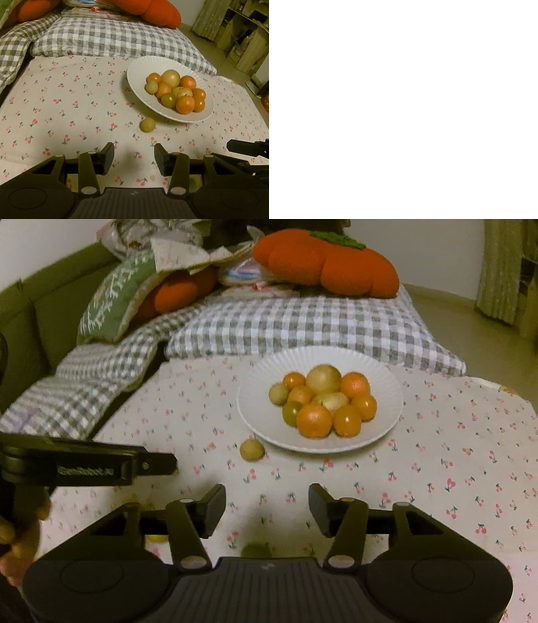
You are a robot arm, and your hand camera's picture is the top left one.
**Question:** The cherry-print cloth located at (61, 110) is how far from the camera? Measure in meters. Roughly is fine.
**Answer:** around 0.27 m

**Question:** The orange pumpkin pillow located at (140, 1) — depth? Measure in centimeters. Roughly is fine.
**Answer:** around 41 cm

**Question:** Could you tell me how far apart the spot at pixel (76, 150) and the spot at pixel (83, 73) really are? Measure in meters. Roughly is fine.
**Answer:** around 0.20 m

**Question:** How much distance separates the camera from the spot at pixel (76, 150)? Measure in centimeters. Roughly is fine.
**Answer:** around 23 cm

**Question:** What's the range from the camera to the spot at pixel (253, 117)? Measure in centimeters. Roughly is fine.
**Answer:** around 41 cm

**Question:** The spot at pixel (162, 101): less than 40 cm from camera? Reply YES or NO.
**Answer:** YES

